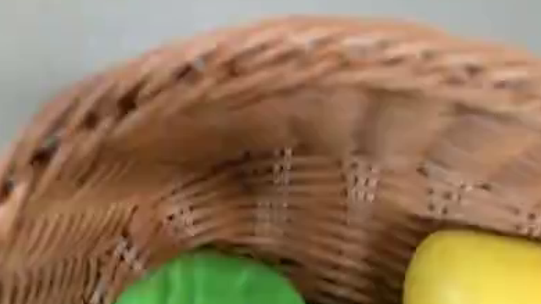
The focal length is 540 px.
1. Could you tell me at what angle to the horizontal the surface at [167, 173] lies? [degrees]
62°
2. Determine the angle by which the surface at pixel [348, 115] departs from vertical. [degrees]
21°
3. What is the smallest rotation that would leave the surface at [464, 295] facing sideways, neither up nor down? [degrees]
63°
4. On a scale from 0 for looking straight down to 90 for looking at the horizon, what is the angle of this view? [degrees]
5°
